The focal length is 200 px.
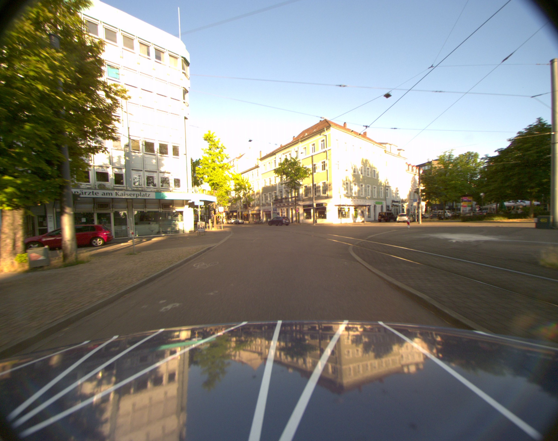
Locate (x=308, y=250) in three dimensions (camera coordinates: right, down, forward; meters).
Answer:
(1.44, 1.42, 9.86)

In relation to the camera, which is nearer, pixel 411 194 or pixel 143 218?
pixel 143 218

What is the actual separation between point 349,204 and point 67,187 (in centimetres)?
3579

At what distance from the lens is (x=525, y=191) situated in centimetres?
2591

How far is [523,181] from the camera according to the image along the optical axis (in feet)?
77.8

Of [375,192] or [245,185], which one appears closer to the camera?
[375,192]

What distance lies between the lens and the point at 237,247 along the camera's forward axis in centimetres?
1113

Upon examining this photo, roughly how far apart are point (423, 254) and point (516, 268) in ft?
8.04

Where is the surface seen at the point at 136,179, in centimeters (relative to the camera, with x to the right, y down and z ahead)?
(-1541, -468, 2106)

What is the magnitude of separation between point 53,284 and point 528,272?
12.9 metres

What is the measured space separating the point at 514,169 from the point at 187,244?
36.7 metres

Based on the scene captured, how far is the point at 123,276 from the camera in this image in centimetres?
604

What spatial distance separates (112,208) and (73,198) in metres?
10.8

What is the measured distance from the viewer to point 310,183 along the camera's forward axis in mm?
38607

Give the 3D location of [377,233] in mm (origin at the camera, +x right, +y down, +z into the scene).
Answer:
(7819, 830, 15749)

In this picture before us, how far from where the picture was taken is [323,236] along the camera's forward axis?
51.1 ft

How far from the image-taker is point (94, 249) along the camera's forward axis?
1233cm

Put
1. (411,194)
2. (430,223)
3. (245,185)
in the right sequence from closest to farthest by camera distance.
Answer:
(430,223)
(245,185)
(411,194)

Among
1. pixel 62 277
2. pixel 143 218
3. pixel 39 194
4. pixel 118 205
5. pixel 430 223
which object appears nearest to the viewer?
pixel 62 277

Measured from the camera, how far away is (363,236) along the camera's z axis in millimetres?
13951

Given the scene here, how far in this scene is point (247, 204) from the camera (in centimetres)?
5319

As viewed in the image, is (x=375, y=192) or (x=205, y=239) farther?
(x=375, y=192)

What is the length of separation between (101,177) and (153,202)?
16.7 ft
